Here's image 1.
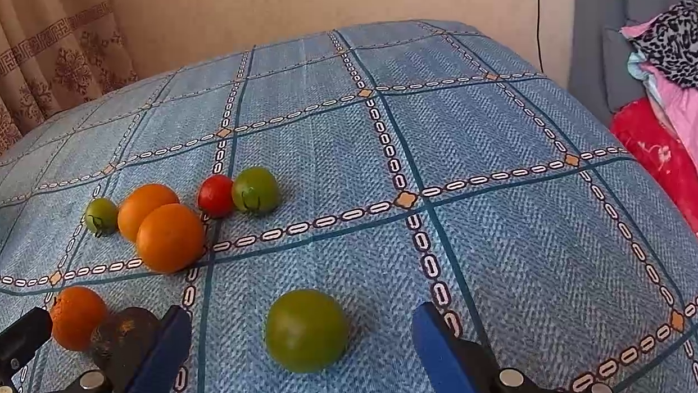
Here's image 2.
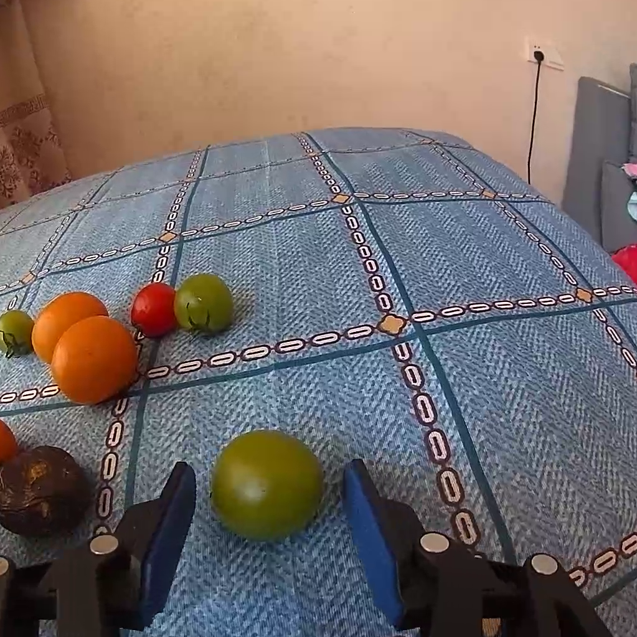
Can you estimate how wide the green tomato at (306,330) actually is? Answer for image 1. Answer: About 3.3 cm.
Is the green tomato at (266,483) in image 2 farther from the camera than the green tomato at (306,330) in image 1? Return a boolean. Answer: False
